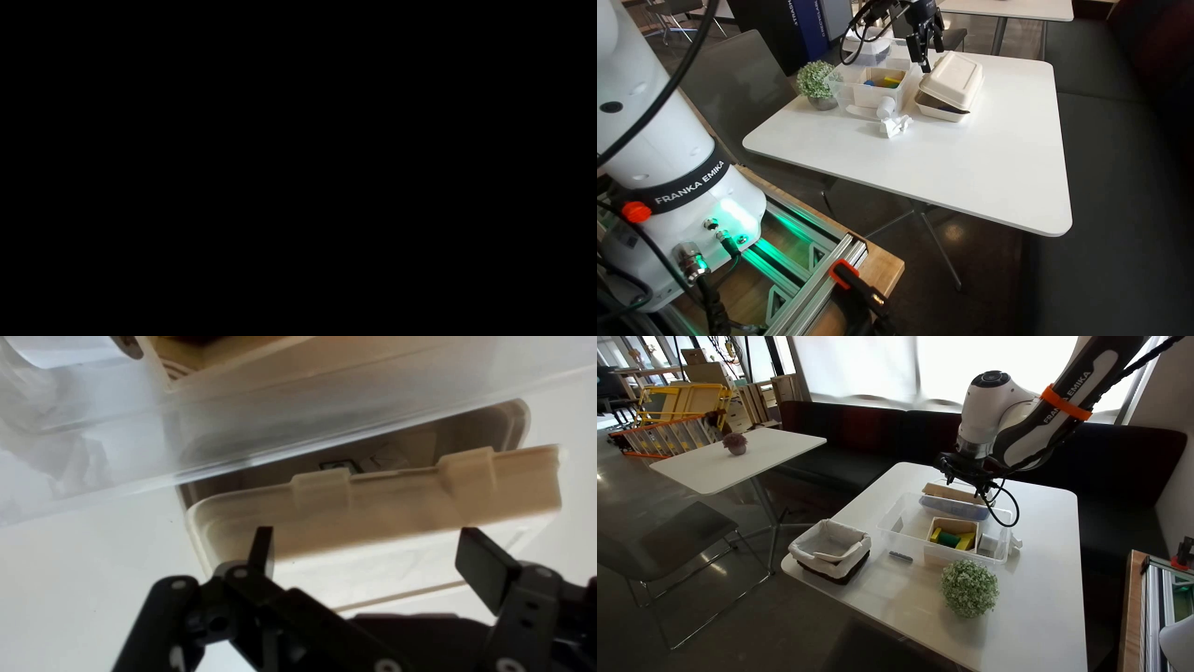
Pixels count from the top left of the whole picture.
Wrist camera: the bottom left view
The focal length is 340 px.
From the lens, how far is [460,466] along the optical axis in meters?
0.19

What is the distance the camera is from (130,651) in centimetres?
8.1

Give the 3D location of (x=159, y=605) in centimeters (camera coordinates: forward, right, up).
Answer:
(9.7, -4.0, -2.8)

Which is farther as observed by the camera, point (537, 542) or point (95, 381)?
point (537, 542)

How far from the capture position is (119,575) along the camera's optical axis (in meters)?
0.30

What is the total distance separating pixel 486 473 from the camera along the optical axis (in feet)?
0.62

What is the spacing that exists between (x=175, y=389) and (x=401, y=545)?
0.450ft

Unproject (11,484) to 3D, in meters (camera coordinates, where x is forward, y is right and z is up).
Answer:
(0.233, -0.197, 0.014)

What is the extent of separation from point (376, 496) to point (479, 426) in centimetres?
11.9

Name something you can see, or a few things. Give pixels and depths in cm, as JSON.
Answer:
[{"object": "lid", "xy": [391, 517], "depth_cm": 18.1}]

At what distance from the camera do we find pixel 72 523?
0.852 ft

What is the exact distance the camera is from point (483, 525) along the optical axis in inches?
7.36

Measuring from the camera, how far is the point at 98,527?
0.27m

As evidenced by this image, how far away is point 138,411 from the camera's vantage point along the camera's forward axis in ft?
0.72

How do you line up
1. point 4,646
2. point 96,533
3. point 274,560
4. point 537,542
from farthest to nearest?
point 537,542, point 4,646, point 96,533, point 274,560

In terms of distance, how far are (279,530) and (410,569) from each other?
99mm

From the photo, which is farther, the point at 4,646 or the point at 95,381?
the point at 4,646

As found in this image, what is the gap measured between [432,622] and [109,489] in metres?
0.23
